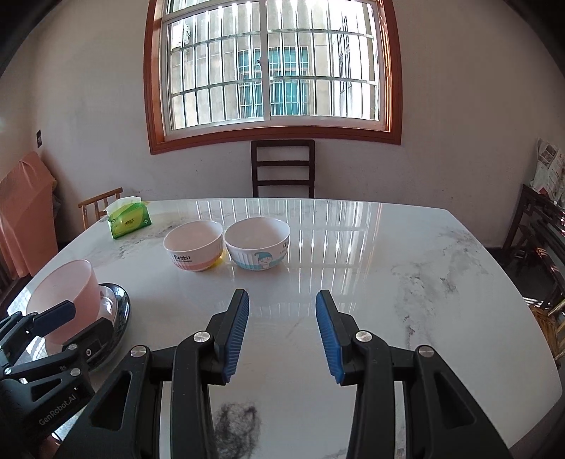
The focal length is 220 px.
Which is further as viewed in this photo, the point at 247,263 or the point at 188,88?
the point at 188,88

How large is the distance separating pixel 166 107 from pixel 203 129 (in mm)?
373

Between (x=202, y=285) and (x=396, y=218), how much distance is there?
1.650 feet

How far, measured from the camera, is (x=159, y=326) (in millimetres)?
265

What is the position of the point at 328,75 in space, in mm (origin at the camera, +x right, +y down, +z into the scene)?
(294, -1027, 1043)

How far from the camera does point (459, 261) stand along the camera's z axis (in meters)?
0.36

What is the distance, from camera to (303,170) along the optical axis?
45.72 inches

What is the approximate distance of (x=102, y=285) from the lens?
280mm

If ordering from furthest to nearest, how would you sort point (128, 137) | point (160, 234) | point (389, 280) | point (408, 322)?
point (128, 137), point (160, 234), point (389, 280), point (408, 322)

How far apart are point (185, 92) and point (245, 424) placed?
167.9 cm

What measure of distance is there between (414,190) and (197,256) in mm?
1300

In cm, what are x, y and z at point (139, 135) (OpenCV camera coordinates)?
(-94.8, -69.7, 109.5)

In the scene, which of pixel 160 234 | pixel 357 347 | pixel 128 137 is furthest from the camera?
pixel 128 137

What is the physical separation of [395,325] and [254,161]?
108.1 centimetres

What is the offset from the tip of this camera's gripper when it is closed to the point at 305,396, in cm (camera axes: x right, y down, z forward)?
(2.4, 12.9, 5.7)

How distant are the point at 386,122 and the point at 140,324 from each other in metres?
1.39

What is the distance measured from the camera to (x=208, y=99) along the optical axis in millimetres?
1171

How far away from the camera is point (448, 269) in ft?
1.11

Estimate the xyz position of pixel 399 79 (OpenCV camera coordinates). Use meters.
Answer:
(0.649, -0.884, 0.820)

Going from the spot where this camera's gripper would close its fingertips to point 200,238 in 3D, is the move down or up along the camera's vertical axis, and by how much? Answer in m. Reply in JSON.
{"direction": "up", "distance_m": 0.040}

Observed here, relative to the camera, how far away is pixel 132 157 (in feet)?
3.86

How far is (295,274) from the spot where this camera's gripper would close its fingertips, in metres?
0.24

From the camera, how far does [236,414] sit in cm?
16.5

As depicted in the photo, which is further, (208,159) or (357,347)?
(208,159)

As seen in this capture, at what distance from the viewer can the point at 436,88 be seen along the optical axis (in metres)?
0.80

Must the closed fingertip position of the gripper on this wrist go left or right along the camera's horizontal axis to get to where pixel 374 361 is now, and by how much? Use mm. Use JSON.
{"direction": "right", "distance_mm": 30}
